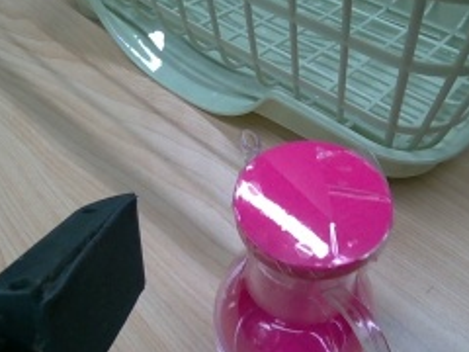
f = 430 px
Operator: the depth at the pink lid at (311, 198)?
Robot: Close to 11.3cm.
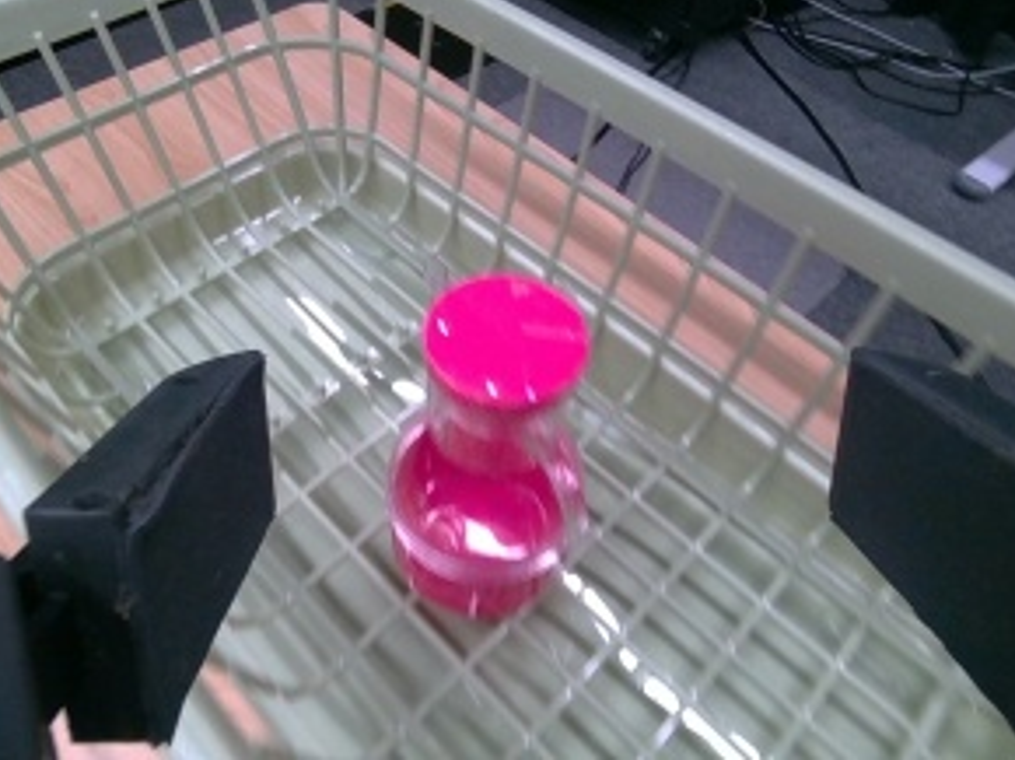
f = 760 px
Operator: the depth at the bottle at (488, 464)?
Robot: Close to 21.1cm.
